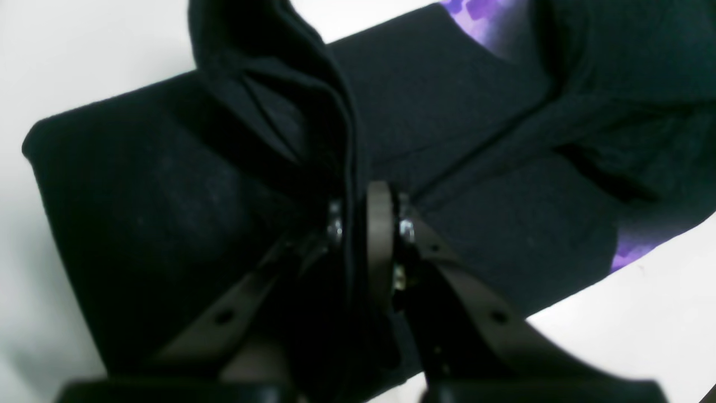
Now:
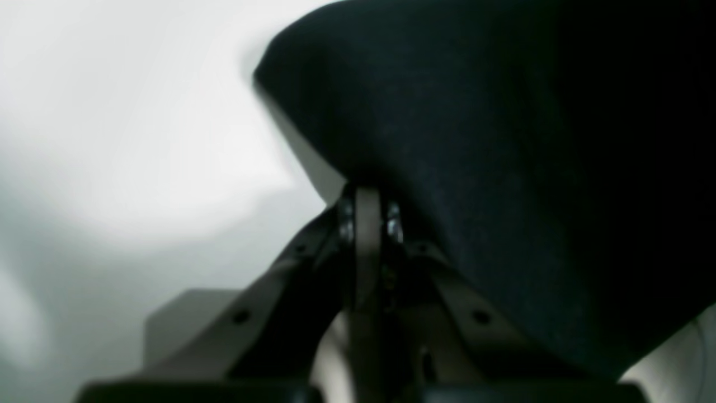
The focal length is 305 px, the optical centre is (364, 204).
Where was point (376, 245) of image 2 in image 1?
moved
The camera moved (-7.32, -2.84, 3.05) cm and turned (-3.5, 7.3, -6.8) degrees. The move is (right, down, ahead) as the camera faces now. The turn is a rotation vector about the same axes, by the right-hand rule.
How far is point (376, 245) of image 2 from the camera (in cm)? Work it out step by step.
In image 1: it moved, so can't triangulate
Depth by eye: about 10.0 cm
